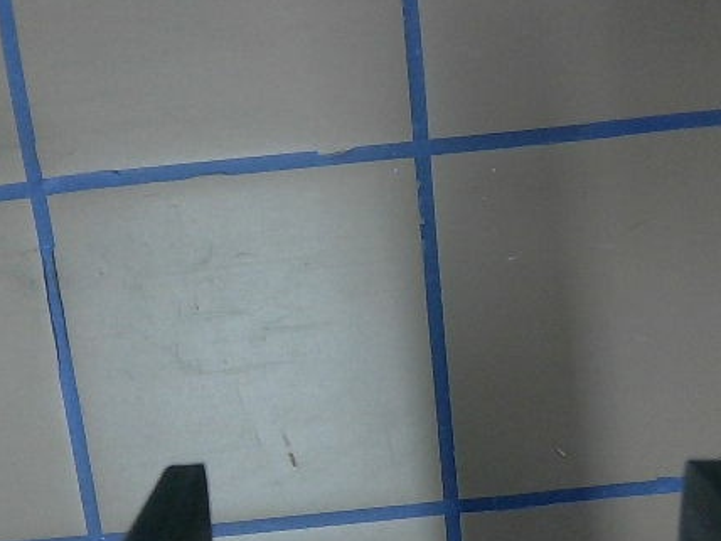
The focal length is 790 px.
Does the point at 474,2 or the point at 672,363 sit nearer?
the point at 474,2

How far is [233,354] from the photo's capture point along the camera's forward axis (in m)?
0.515

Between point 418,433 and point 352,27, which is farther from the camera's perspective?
point 418,433

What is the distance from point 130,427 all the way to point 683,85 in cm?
41.5

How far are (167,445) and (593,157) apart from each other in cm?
33.4

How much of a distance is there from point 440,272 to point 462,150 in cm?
7.8

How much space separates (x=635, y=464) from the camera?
520 millimetres

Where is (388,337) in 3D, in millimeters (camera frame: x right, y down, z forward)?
(18, 44, 510)

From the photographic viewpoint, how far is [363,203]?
0.497m

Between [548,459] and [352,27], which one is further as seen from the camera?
[548,459]

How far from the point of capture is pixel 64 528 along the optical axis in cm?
53.6

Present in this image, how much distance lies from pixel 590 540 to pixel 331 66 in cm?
35.7

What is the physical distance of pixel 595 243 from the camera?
1.630ft

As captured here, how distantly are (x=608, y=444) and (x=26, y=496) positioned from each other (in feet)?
1.287

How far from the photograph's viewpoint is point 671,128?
1.590 feet

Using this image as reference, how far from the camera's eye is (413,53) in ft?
1.580

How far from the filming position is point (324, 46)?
0.482m

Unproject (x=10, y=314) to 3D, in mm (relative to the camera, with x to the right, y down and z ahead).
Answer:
(-225, 28, 513)

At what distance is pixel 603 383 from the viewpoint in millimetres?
511

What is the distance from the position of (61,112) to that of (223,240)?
12.5 centimetres

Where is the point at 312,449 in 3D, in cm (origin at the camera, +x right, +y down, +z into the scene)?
(-3.2, 11.9, 52.3)
